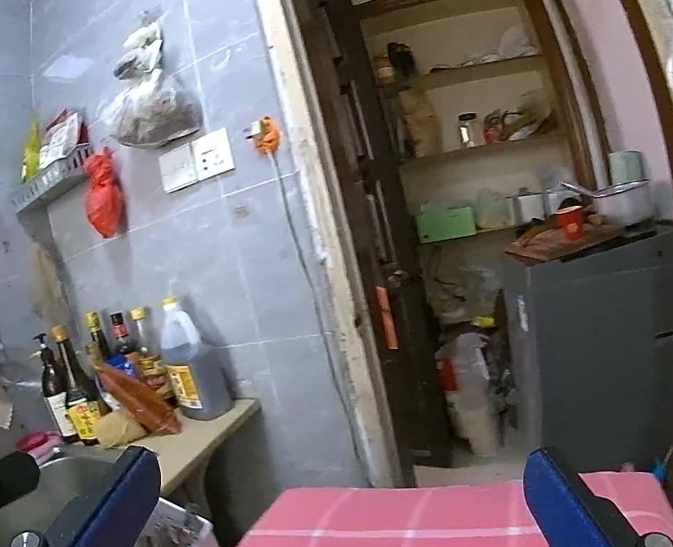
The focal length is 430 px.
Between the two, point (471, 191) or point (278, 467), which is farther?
point (471, 191)

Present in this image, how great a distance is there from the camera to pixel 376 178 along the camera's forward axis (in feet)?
4.972

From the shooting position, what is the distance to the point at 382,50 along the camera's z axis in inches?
75.96

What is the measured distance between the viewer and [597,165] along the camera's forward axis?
5.116 ft

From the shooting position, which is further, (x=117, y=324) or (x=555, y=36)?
(x=555, y=36)

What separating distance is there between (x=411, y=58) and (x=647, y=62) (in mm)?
1371

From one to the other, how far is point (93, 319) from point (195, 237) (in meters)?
0.357

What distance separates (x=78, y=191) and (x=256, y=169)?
520mm

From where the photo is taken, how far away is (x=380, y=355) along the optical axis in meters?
0.841

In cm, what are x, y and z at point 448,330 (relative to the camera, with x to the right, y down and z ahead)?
(49.4, 24.7, 185.9)

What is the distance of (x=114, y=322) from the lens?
35.25 inches

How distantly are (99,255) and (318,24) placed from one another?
1.158 m

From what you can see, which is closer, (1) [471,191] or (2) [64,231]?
(2) [64,231]

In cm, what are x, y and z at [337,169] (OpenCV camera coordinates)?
(0.3, -19.8, 80.6)

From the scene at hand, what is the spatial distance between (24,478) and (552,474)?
185mm

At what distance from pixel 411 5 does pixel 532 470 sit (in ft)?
6.927

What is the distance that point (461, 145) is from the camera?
73.14 inches

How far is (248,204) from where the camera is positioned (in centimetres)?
79.2

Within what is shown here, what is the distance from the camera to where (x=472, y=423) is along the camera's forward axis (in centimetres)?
159.9

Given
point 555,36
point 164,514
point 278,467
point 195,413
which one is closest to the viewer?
point 164,514

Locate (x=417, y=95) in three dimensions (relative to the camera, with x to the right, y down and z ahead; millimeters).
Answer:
(375, -845, 1903)

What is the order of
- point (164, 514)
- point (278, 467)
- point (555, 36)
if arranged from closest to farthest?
point (164, 514) < point (278, 467) < point (555, 36)

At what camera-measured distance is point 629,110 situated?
112.8 centimetres
